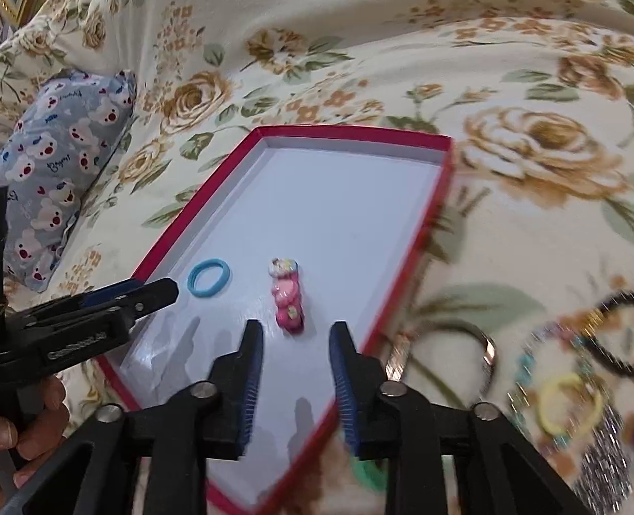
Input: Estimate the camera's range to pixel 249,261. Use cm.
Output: Estimated at 25cm.
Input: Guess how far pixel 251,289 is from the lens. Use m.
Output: Close to 0.24m.
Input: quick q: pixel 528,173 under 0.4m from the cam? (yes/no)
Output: yes
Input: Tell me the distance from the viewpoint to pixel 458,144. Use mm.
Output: Its depth is about 234mm.
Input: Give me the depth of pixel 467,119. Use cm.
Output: Approximately 24cm.
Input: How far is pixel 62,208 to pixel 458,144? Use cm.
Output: 70cm or so.
